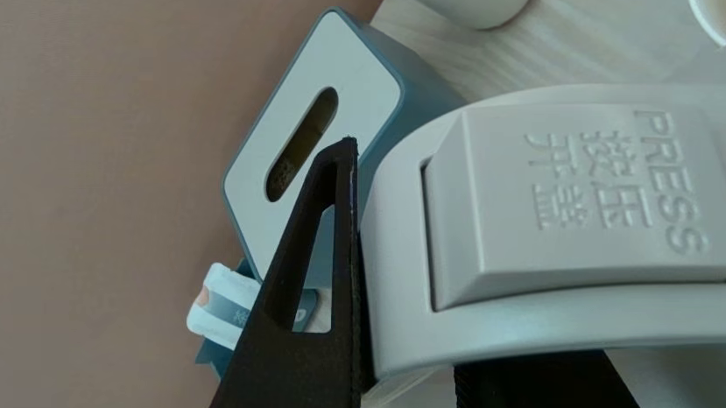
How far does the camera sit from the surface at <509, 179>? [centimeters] Roughly 7.0 cm
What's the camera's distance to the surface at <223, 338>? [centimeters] Roughly 49.5 cm
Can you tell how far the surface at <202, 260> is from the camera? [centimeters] Roughly 53.4 cm
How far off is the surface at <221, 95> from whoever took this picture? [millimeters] Roughly 459 mm
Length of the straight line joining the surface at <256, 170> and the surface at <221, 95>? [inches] Roughly 3.2 in
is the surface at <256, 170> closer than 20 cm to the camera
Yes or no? No
